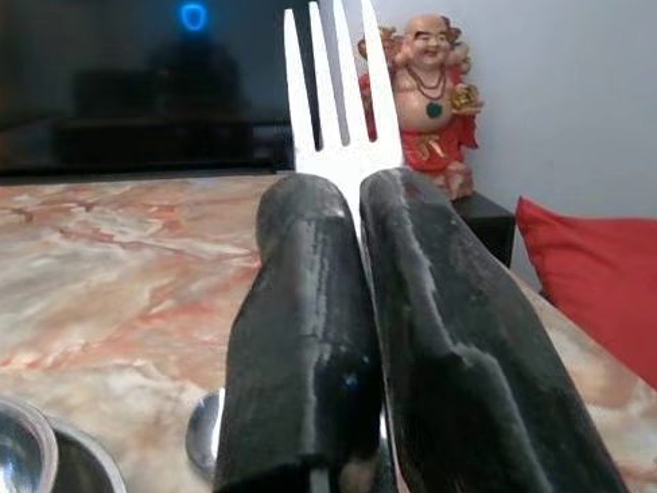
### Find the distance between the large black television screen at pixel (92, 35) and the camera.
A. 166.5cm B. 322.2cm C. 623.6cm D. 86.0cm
D.

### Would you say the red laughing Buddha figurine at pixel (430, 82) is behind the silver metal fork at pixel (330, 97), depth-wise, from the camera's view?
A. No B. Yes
B.

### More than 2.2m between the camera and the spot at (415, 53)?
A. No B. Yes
A.

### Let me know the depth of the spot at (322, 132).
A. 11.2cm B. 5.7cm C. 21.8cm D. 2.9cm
A.

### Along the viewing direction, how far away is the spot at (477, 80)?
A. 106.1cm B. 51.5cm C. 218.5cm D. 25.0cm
A.

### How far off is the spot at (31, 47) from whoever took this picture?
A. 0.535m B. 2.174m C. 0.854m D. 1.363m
C.

